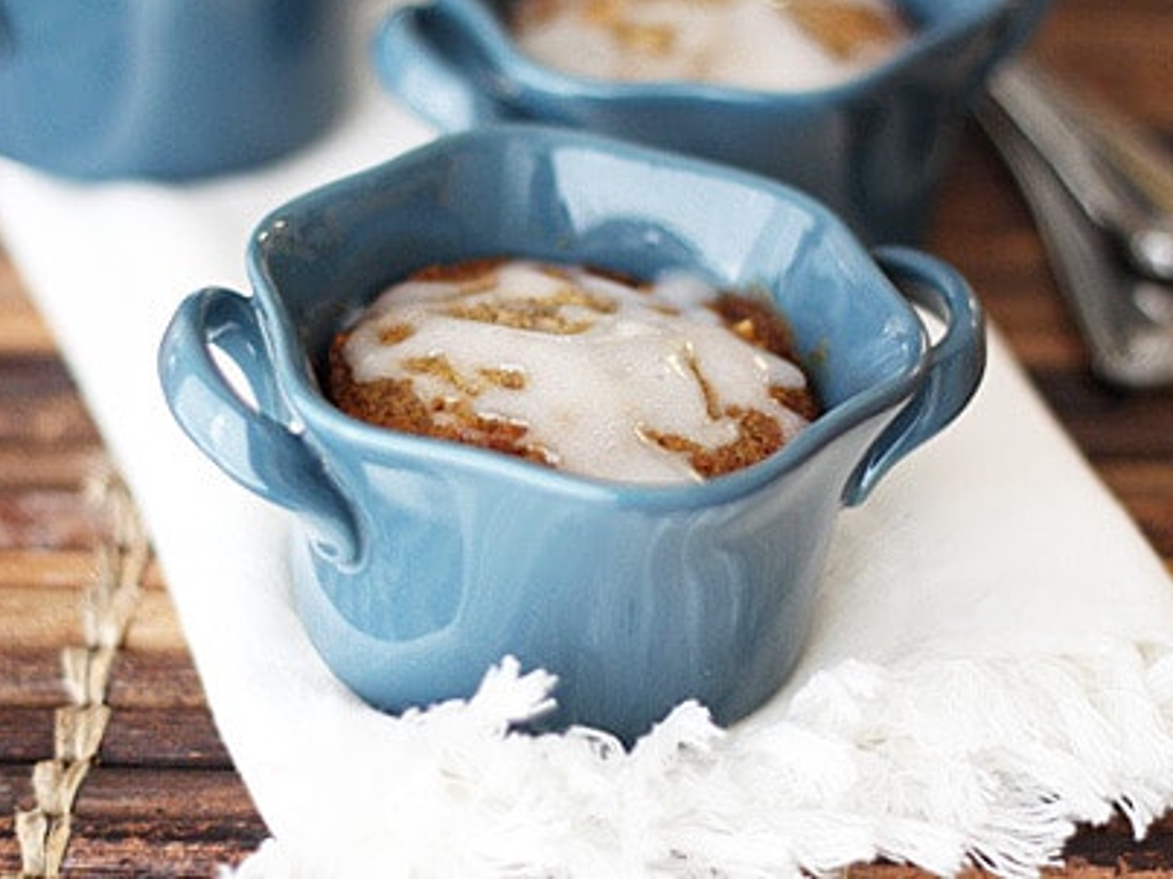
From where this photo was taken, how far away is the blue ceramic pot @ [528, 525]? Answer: 56 centimeters
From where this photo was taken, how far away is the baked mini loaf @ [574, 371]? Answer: 59 centimeters
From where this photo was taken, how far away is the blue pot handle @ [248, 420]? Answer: 56 centimeters
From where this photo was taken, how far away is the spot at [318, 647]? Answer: 60 centimeters
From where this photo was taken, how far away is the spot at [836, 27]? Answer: 73 centimeters
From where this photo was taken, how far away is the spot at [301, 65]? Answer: 76 centimeters
